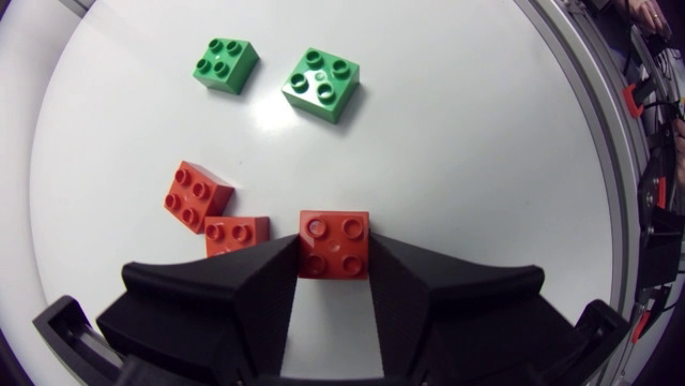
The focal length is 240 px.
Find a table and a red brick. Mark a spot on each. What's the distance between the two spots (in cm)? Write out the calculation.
Table: pixel (483, 161), depth: about 12.3 cm
Red brick: pixel (334, 243), depth: about 10.5 cm
Gap across the image: about 9.6 cm
Depth gap = 12.3 - 10.5 = 1.8 cm
Distance = sqrt(gap across the image^2 + depth gap^2) = sqrt(9.6^2 + 1.8^2) = 9.8 cm
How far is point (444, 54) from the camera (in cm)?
13.4
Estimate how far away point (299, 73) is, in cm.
11.7
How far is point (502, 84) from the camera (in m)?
0.127
